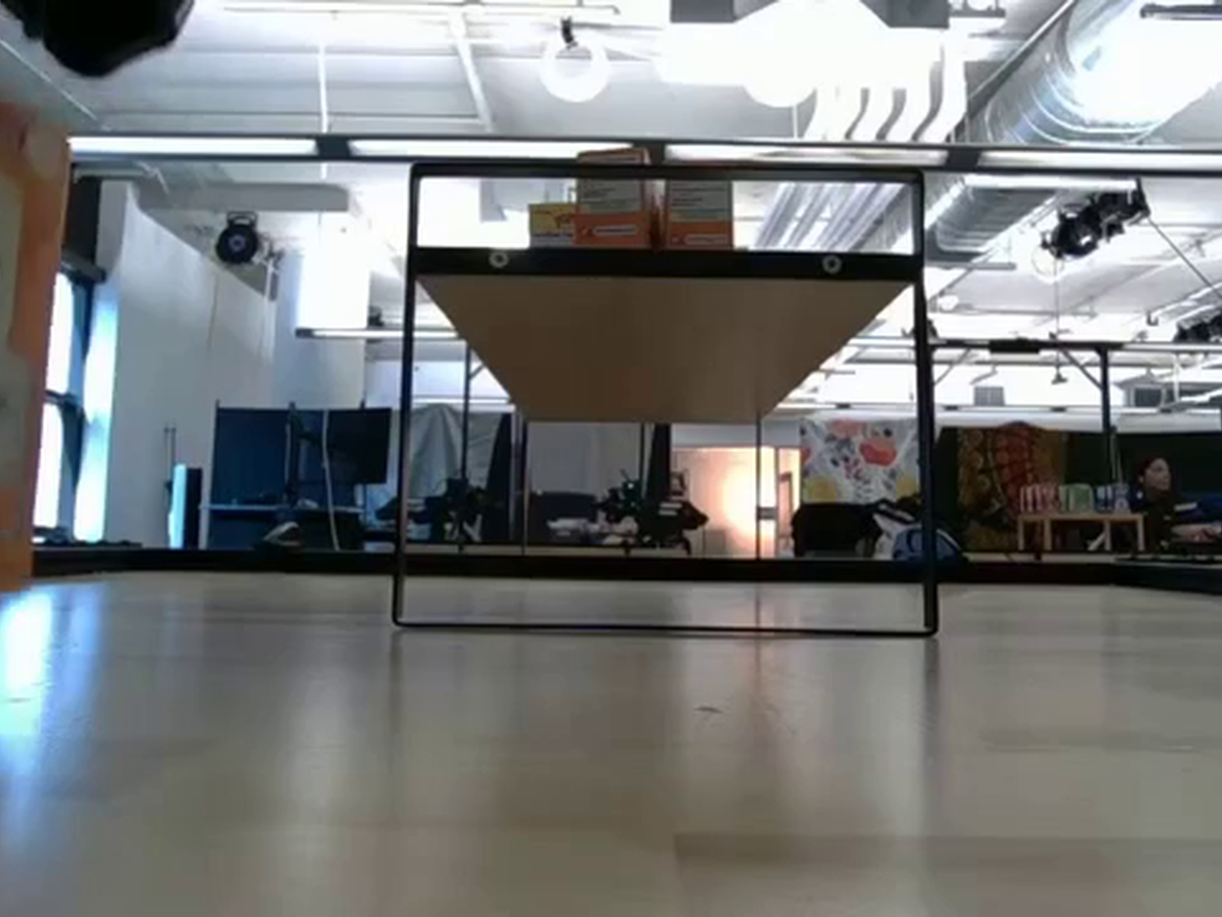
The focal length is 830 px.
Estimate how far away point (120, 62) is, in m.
0.275
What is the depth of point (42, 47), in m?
0.281
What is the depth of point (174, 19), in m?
0.262
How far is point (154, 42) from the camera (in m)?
0.268
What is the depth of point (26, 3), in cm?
26.1
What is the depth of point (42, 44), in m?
0.279
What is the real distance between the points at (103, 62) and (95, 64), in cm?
0.3
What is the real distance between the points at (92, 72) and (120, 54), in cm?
1.2
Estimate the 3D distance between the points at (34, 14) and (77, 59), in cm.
1.6
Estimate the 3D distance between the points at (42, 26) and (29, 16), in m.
0.004
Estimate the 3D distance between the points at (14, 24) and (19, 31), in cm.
0.3
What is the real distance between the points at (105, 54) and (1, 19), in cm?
3.4
